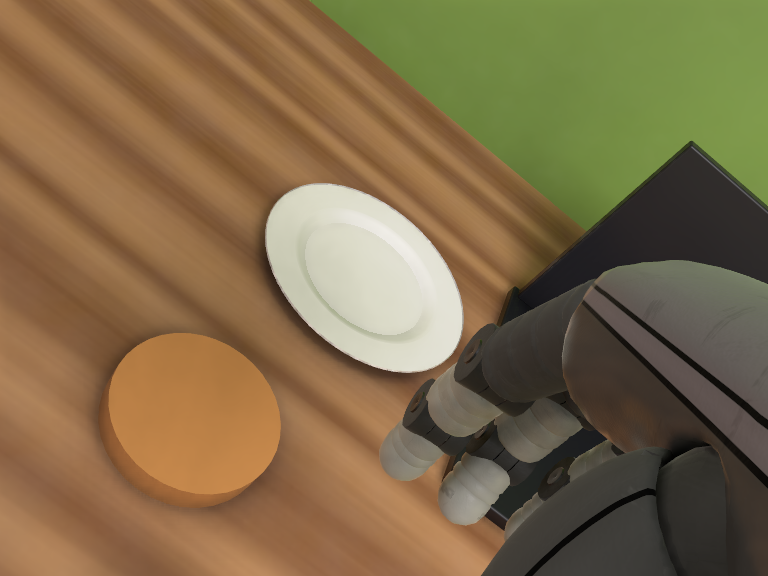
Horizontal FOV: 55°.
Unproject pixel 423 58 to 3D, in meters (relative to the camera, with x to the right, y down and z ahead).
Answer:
(0.051, -0.295, 0.945)

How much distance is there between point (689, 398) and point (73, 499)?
351 millimetres

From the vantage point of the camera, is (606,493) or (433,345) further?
(433,345)

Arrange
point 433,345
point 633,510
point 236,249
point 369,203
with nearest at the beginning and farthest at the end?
point 633,510 → point 236,249 → point 433,345 → point 369,203

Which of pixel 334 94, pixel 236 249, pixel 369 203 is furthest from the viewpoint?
pixel 334 94

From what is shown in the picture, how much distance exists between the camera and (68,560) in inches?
13.59

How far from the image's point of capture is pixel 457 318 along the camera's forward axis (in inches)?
23.70

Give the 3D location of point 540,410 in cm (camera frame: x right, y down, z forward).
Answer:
(3.8, 3.0, 17.9)

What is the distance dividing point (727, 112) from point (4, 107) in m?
0.758

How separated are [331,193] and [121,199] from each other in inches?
6.92

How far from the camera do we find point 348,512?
44.7cm

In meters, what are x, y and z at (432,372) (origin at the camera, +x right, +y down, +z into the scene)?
(0.037, 0.065, 0.564)

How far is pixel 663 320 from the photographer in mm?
95

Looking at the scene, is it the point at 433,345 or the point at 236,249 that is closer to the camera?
the point at 236,249

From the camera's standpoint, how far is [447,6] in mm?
900

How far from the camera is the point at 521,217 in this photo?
0.790 m

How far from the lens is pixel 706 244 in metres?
0.583

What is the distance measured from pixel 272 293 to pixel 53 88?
212mm

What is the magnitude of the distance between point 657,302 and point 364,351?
42.5 cm

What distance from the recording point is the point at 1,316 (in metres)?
0.398

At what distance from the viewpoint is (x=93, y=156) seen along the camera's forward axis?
19.80 inches

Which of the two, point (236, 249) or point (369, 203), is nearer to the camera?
point (236, 249)

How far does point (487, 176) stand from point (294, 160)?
0.259 m
